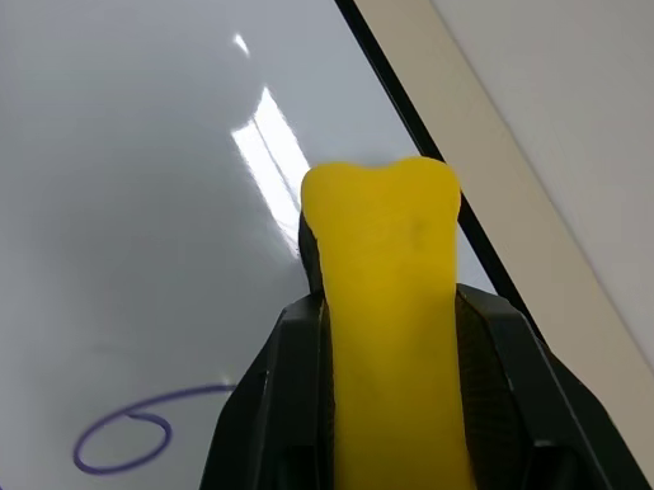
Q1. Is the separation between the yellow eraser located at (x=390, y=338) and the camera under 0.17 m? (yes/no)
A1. Yes.

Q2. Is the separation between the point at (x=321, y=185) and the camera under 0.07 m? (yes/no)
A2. No.

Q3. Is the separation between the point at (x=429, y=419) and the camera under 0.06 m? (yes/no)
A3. No.

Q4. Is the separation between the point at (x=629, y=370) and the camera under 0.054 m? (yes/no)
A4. No.

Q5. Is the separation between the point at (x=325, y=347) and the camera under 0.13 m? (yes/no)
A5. Yes.

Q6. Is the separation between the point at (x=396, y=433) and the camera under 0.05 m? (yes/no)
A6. No.

